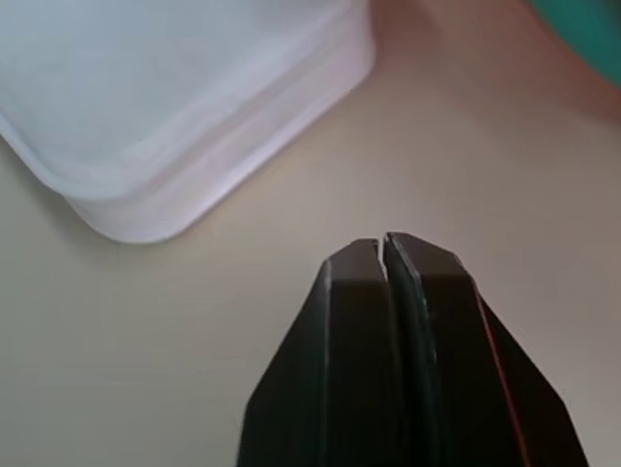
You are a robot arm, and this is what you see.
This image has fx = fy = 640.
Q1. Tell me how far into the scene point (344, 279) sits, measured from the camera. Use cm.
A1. ~7.6 cm

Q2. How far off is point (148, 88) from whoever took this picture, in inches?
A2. ~5.3 in

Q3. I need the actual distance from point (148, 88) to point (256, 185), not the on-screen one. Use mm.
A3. ~35 mm

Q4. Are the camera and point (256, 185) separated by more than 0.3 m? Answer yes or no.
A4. no

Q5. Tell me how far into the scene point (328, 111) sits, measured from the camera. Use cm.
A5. ~15.9 cm

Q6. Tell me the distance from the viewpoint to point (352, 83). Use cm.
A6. ~15.7 cm

